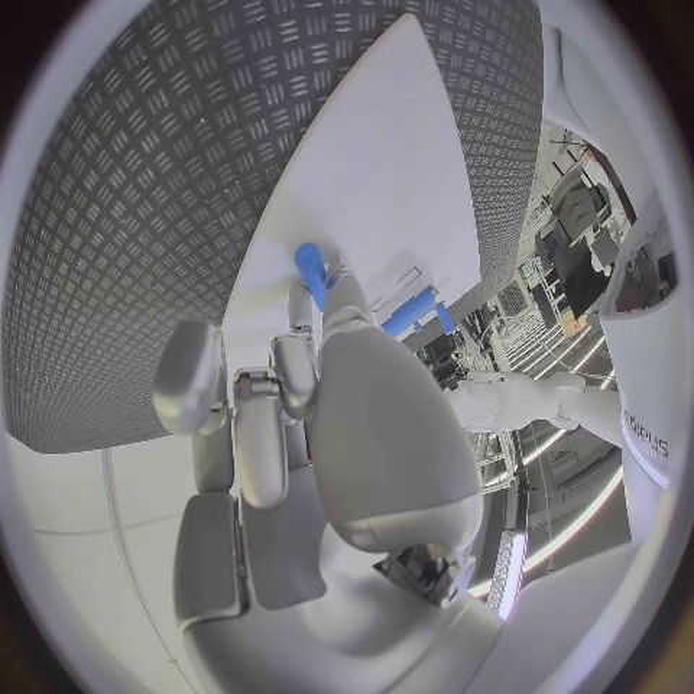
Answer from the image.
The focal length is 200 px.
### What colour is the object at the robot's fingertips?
Blue

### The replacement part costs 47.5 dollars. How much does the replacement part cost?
47.5 dollars

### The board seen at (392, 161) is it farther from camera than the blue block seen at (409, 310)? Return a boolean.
false

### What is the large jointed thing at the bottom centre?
Hand

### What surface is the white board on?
It is on a dark grey surface with a raised tread-plate pattern.

